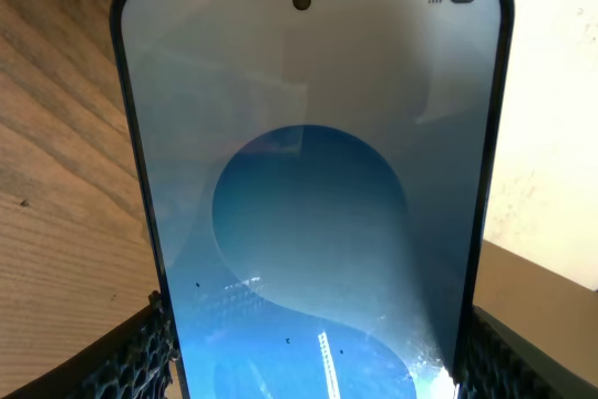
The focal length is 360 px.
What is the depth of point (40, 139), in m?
0.15
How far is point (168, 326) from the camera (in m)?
0.09
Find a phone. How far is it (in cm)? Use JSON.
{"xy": [313, 105], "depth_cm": 6.9}
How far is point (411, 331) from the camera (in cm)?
8.3
